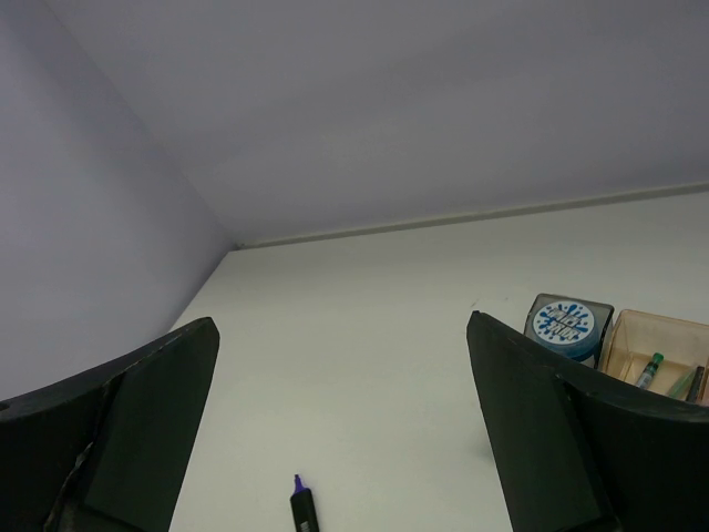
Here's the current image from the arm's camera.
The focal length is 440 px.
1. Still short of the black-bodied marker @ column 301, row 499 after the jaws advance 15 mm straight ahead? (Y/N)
Y
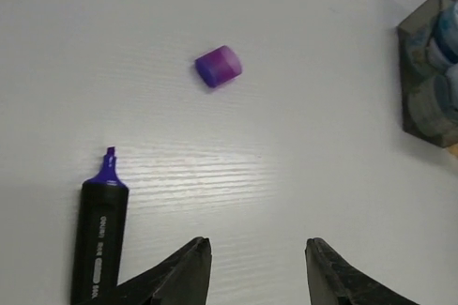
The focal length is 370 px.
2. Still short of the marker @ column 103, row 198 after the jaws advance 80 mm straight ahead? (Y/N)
N
